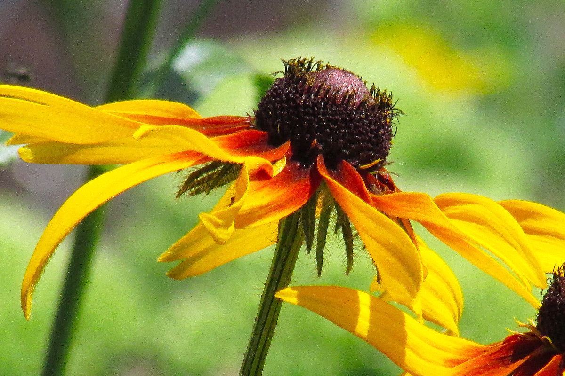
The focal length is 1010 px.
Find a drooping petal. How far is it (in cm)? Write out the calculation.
Pixel: (148, 147)
Endpoints: (19, 152), (283, 145)
Size in pixels = sqrt((283 - 19)^2 + (152 - 145)^2) = 264 px
Physical size ≈ 3.6 cm
Distance from the camera = focal length * physical size / size in pixels = 1010 * 3.6 / 264 = 13.8 cm
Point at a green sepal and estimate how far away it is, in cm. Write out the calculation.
Pixel: (322, 232)
Endpoints: (318, 276), (327, 196)
Size in pixels = sqrt((327 - 318)^2 + (276 - 196)^2) = 81 px
Physical size ≈ 1.1 cm
Distance from the camera = focal length * physical size / size in pixels = 1010 * 1.1 / 81 = 13.7 cm
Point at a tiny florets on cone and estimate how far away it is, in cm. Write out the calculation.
Pixel: (328, 116)
Endpoints: (265, 95), (391, 137)
Size in pixels = sqrt((391 - 265)^2 + (137 - 95)^2) = 133 px
Physical size ≈ 2.0 cm
Distance from the camera = focal length * physical size / size in pixels = 1010 * 2.0 / 133 = 15.2 cm
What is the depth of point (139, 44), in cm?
17.5
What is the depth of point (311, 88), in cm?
15.2
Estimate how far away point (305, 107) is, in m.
0.150
